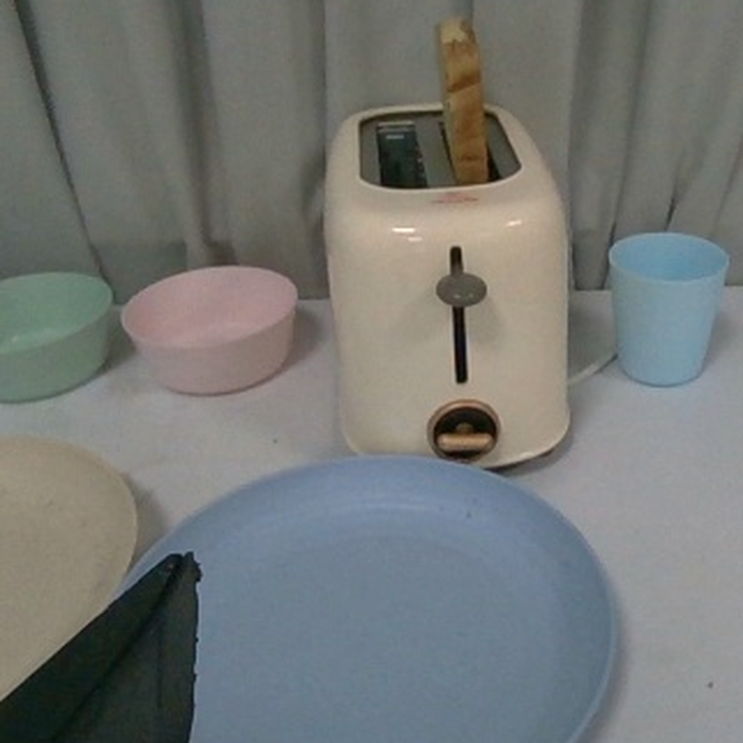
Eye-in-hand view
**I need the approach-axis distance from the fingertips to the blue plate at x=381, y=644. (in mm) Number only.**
224

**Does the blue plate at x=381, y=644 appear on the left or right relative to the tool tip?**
left

